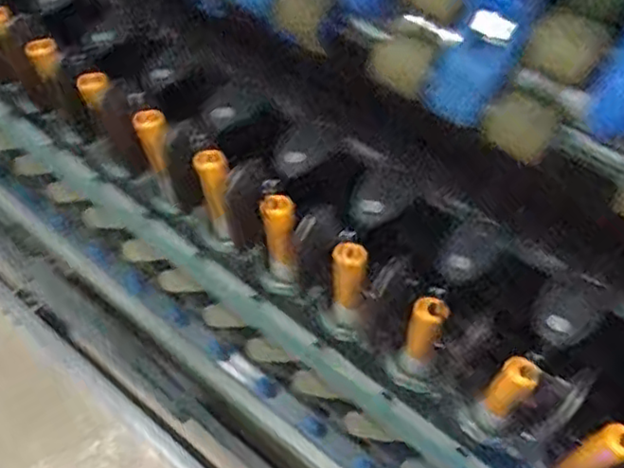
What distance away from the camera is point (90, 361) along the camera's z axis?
1369mm

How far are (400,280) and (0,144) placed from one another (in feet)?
2.095

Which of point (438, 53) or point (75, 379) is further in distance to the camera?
point (75, 379)

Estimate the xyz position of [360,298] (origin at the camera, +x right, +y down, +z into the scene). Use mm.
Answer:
(38, 51, 527)

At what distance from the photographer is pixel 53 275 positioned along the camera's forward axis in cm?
131.9

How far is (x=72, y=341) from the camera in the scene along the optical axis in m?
1.368

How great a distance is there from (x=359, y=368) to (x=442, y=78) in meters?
0.297

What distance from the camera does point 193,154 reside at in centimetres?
52.3

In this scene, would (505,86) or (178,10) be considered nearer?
(505,86)

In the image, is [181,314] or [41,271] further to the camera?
[41,271]

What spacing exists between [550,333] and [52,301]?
1157mm

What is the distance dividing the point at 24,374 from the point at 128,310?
26.62 inches

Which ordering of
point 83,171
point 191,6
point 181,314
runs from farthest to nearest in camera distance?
point 181,314, point 83,171, point 191,6

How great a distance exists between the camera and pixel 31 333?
138.5 centimetres

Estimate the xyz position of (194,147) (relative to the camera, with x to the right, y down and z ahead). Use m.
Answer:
(-0.093, -0.069, 0.521)

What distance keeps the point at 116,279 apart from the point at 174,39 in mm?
432

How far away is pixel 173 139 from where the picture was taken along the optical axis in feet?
1.782

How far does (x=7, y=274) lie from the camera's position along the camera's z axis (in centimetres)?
135.9

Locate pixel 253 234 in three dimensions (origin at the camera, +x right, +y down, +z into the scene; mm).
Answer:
(-51, 0, 575)

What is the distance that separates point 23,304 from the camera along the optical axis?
4.489 feet

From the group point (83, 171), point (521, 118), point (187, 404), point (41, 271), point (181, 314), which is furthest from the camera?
point (41, 271)

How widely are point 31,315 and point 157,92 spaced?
3.282 feet

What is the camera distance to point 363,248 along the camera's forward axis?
477 millimetres
